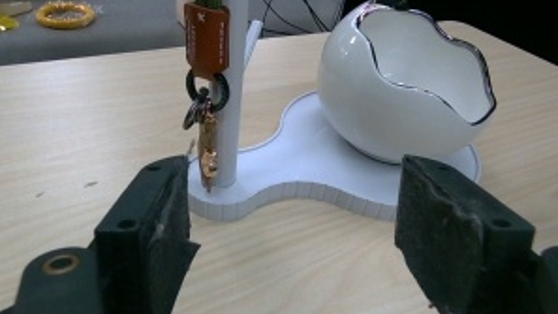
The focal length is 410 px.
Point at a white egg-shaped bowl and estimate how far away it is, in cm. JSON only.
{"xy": [403, 91], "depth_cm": 25.5}
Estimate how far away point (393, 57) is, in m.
0.35
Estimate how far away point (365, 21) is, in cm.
29.1
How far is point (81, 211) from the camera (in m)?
0.26
